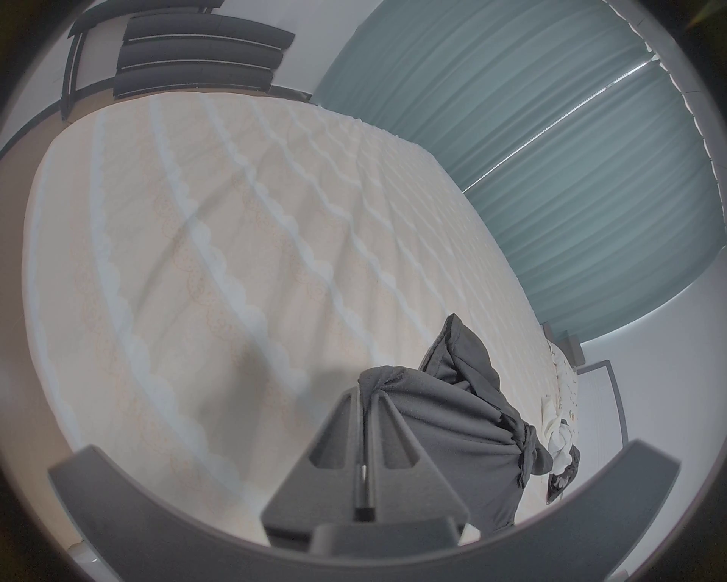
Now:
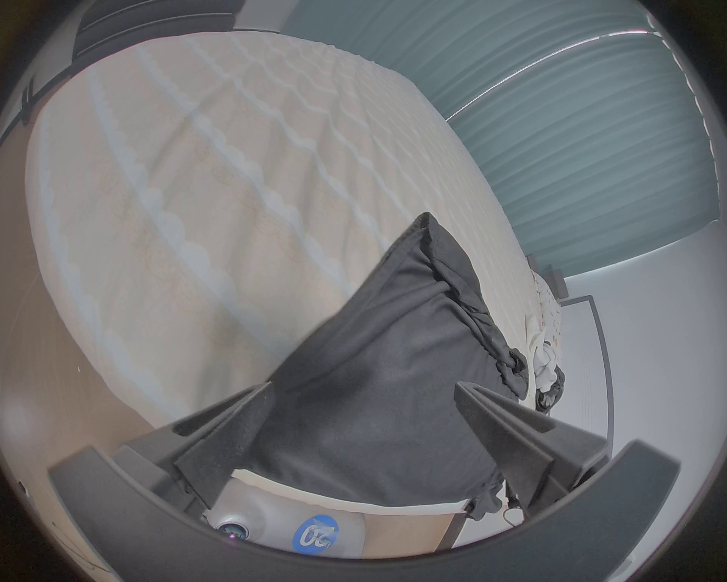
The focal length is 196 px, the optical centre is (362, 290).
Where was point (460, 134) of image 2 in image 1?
[478, 205]
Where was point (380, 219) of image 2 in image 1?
[398, 351]
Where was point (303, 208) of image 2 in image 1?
[313, 359]
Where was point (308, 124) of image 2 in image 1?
[327, 232]
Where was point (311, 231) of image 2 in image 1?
[321, 388]
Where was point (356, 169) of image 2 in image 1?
[377, 289]
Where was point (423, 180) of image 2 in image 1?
[445, 282]
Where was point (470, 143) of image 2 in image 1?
[487, 213]
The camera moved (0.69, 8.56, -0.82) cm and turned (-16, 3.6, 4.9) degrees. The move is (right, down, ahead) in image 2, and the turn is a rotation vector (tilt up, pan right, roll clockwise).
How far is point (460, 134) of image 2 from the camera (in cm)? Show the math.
In image 1: (478, 205)
Lens distortion: too large to triangulate
Depth ≈ 106.6 cm
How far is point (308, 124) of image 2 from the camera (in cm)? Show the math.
In image 1: (327, 232)
Lens distortion: too large to triangulate
Depth ≈ 18.4 cm
